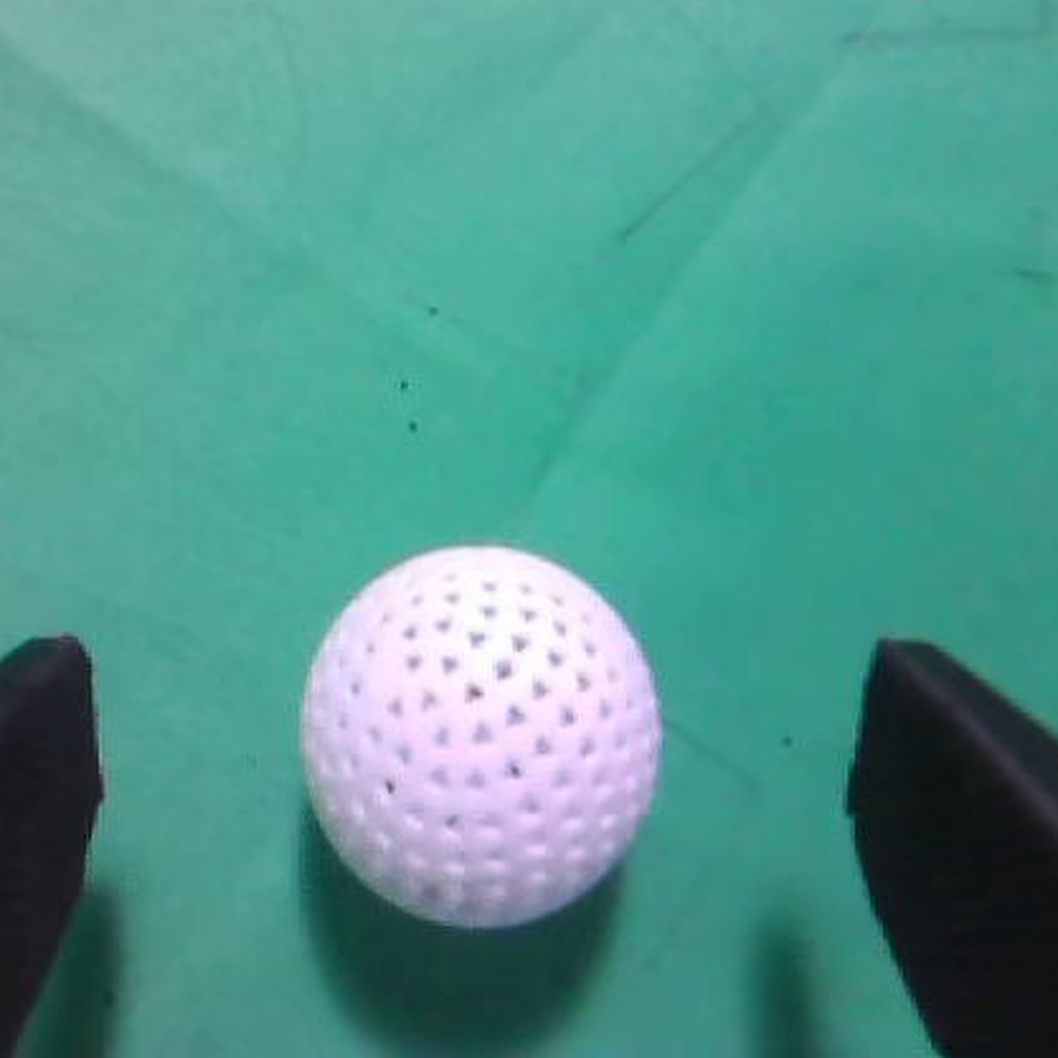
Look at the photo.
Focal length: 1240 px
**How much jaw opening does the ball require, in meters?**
0.038

